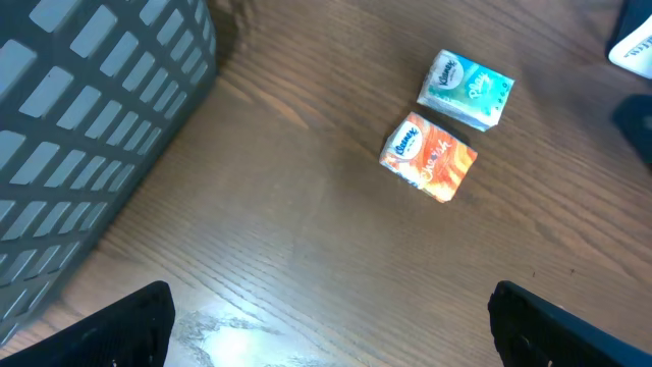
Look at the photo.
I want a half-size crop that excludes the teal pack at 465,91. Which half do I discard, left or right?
right

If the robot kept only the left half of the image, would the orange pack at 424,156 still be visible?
no

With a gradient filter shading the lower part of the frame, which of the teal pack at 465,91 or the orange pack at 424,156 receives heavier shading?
the orange pack

